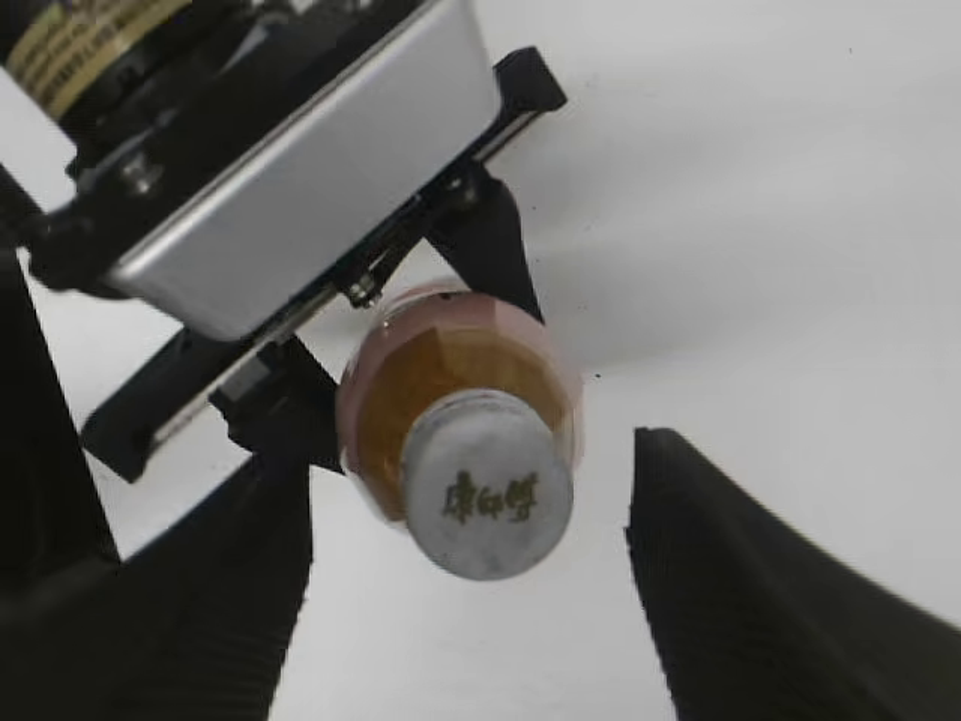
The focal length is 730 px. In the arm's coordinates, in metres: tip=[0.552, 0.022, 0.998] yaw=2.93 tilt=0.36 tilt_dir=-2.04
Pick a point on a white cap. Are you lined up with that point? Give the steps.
White cap: at (488, 485)
Going straight down, the gripper lands at: (476, 487)
Offset right in the picture ≈ 0.000 m
Offset up in the picture ≈ 0.006 m
Picture right, in the arm's axes = (cos(yaw), sin(yaw)) = (cos(2.93), sin(2.93)) = (-0.978, 0.210)
Picture up, in the arm's axes = (-sin(yaw), cos(yaw)) = (-0.210, -0.978)
Move = offset right × picture right + offset up × picture up = 0.000 × (-0.978, 0.210) + 0.006 × (-0.210, -0.978) = (-0.001, -0.006) m
New position = tip + move = (0.552, 0.022) + (-0.001, -0.006) = (0.551, 0.016) m
Length of the move = √((-0.001)² + (-0.006)²) = 0.006 m
Lined up (within 0.02 m)? 0.006 < 0.02, so yes
